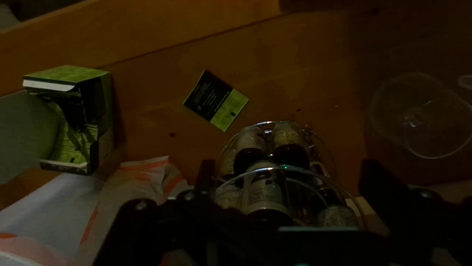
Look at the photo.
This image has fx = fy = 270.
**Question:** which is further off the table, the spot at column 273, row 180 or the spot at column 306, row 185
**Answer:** The spot at column 273, row 180.

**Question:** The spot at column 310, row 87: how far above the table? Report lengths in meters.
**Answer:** 0.000 m.

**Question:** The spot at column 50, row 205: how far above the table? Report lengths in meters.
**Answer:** 0.094 m.

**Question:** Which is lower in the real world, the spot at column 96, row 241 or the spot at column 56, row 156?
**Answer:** The spot at column 56, row 156.

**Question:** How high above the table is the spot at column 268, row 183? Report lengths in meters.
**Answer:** 0.187 m.

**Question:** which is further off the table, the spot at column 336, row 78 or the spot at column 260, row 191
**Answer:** The spot at column 260, row 191.

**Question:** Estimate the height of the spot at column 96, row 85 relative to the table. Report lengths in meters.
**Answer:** 0.045 m.

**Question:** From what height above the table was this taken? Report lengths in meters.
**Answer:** 0.391 m.

